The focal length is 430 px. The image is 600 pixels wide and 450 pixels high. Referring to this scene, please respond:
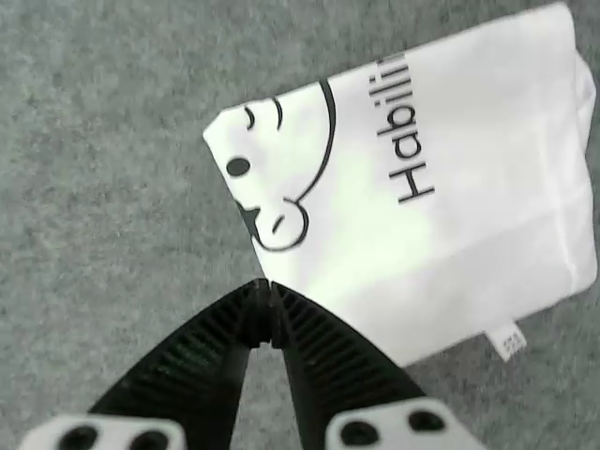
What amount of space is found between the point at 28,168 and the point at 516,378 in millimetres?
286

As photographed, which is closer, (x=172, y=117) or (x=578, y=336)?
(x=172, y=117)

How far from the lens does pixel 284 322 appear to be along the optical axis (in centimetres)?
11.2

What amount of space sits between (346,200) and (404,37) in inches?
3.25

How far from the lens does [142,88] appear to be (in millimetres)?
205

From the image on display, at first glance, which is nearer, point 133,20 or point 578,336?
point 133,20

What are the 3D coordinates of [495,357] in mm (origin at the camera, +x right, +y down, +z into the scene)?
(116, 77, 243)

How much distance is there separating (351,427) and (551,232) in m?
0.202

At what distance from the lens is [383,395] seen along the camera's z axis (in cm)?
8.4

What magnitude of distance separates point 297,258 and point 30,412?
6.92 inches

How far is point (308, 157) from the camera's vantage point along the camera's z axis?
0.214 metres

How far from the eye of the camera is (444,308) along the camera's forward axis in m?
0.233

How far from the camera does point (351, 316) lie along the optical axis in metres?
0.228

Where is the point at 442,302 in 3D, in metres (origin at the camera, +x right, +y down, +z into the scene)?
(0.082, 0.044, 0.232)

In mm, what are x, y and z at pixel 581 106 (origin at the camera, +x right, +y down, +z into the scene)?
(146, -58, 214)

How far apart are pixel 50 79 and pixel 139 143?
50 millimetres

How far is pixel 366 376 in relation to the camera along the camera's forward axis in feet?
0.293

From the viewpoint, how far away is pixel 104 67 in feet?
0.666

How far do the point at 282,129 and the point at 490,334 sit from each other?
6.34 inches

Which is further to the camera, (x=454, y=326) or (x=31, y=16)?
(x=454, y=326)

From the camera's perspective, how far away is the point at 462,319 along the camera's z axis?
0.772 feet
